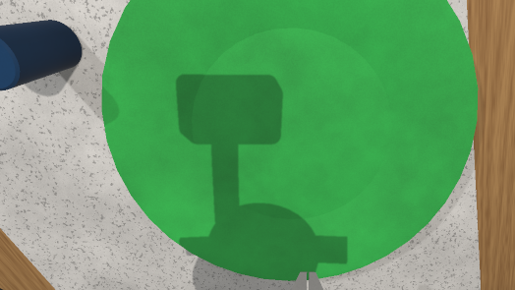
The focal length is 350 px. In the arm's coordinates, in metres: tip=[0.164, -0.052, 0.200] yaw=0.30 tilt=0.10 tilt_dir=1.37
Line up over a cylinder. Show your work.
Cylinder: at (28, 52)
Spot straight below the gripper: (301, 151)
Error right in the image ≈ -0.144 m
Error up in the image ≈ 0.075 m
Image right, in the arm's axes = (cos(yaw), sin(yaw)) = (cos(0.30), sin(0.30)) = (0.955, 0.296)
Image up, in the arm's axes = (-sin(yaw), cos(yaw)) = (-0.296, 0.955)
Move = error right × image right + error up × image up = -0.144 × (0.955, 0.296) + 0.075 × (-0.296, 0.955) = (-0.160, 0.029) m
New position = tip + move = (0.164, -0.052) + (-0.160, 0.029) = (0.004, -0.023) m
Distance to move = √((-0.160)² + 0.029²) = 0.163 m
Lined up already (within 0.02 m)? 0.163 ≥ 0.02, so no
